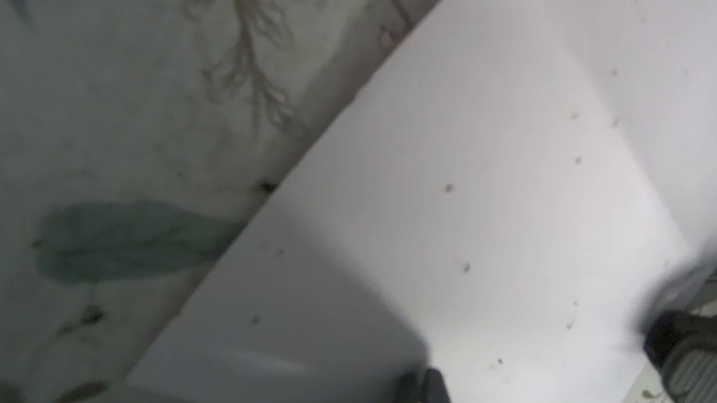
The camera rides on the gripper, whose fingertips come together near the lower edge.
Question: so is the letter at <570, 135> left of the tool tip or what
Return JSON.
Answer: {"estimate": false}

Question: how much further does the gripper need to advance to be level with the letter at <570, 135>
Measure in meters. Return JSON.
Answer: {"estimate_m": 0.02}

